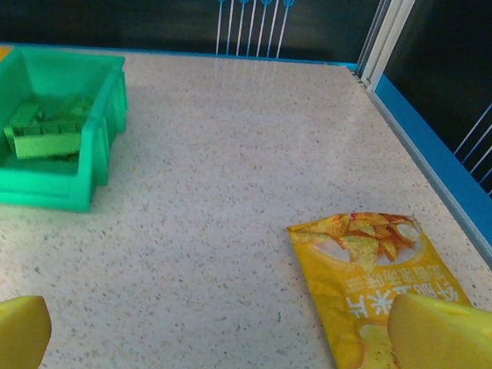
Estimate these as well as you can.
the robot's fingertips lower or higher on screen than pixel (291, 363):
Higher.
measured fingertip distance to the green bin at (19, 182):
0.249 m.
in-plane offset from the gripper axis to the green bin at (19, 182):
0.161 m to the left; 0.049 m down.
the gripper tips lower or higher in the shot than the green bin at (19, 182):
Lower.
